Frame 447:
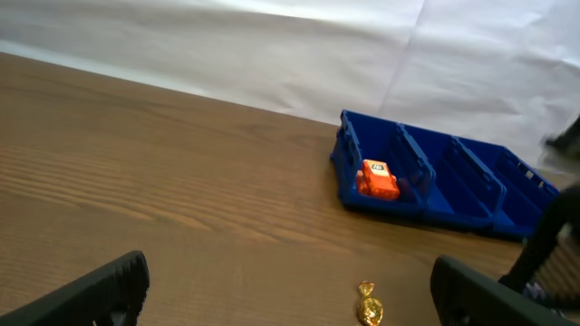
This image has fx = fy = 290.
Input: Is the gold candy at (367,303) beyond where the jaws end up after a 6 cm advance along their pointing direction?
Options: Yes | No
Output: Yes
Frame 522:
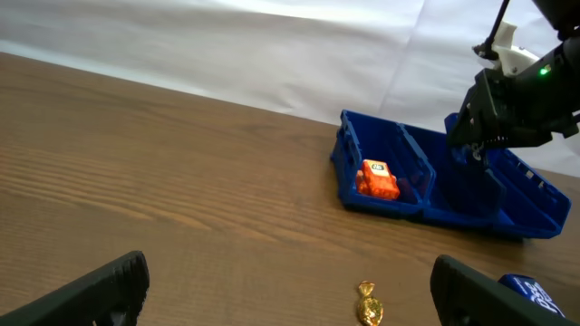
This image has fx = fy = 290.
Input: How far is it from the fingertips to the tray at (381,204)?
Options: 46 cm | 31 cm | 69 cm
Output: 31 cm
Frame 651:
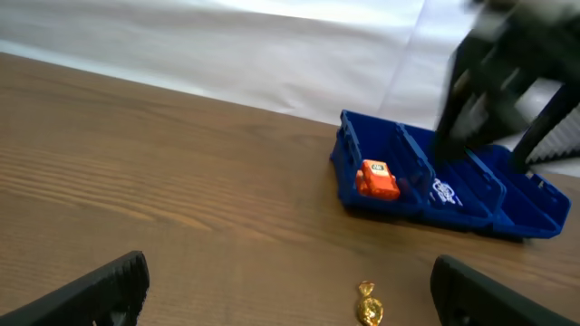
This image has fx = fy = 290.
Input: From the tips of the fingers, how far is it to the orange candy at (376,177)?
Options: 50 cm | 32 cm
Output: 32 cm
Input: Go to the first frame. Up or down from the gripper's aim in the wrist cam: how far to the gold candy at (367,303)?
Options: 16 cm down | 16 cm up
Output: 16 cm down
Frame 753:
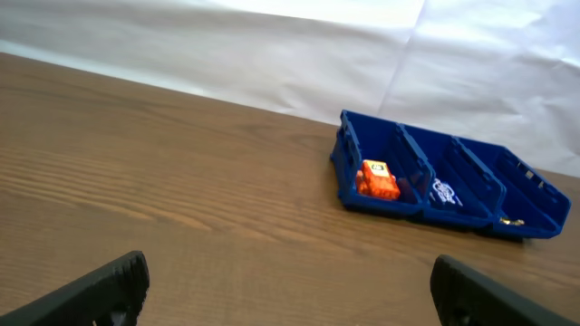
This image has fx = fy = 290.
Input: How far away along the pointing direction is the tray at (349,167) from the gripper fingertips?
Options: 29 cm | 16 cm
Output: 29 cm
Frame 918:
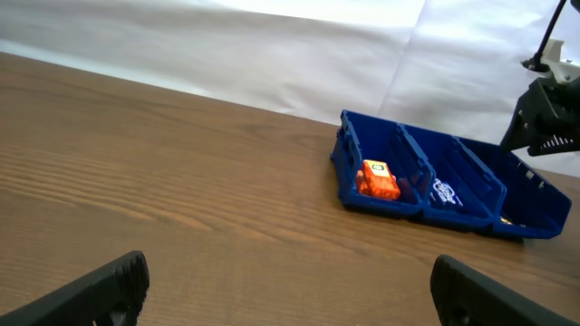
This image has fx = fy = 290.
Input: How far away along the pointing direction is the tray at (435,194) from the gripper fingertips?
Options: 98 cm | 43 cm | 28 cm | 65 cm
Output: 28 cm
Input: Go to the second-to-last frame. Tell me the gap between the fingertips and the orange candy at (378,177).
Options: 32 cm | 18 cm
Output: 32 cm
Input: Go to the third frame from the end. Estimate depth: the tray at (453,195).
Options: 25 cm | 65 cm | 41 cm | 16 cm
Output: 41 cm
